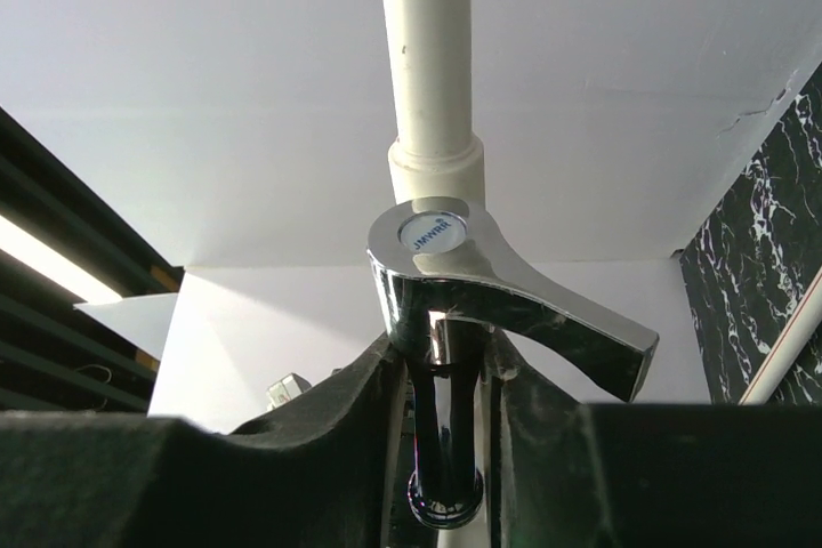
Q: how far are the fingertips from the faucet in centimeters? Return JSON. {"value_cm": 4.8}
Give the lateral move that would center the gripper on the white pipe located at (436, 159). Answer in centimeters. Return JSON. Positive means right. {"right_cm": -0.2}
